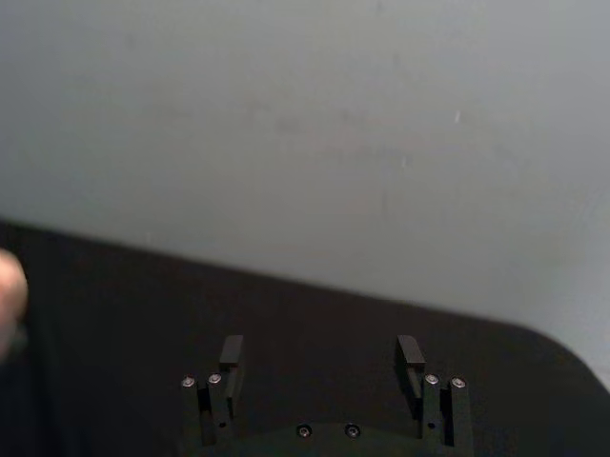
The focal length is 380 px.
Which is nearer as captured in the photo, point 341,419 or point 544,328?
point 341,419

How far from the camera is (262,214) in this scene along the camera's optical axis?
0.403 m

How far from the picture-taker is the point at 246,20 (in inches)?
12.97

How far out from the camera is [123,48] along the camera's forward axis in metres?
0.350

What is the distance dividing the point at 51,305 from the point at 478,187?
0.407 metres

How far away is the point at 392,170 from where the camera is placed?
0.370 meters

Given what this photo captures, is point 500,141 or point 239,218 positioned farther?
point 239,218

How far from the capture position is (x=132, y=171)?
1.310 ft

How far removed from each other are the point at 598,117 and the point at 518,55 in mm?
93

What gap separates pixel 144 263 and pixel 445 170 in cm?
32.1

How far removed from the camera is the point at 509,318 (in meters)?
0.425

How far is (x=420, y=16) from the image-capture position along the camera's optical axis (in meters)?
0.314

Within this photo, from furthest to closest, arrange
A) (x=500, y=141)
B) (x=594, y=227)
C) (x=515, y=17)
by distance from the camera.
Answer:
(x=594, y=227)
(x=500, y=141)
(x=515, y=17)

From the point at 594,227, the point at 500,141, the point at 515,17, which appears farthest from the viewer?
the point at 594,227

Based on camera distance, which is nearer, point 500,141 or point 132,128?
point 500,141

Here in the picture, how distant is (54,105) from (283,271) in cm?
29.4

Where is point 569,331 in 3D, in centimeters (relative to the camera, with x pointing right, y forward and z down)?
(30.4, 42.4, 11.8)

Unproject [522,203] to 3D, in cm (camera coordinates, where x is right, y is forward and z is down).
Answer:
(21.8, 37.0, -2.5)

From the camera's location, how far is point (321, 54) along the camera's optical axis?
33.4 cm

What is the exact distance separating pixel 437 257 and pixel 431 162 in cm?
10.6

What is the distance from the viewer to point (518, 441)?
0.294 meters

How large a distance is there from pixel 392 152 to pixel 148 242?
0.287 metres

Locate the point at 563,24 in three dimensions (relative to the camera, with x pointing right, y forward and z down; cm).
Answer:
(21.4, 30.6, -16.8)
